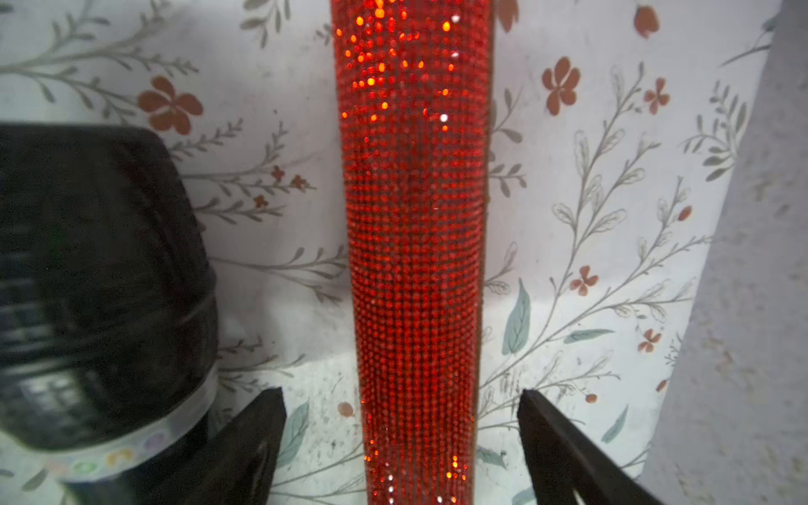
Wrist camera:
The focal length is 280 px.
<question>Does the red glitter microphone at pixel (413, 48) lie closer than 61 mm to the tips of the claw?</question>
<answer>No</answer>
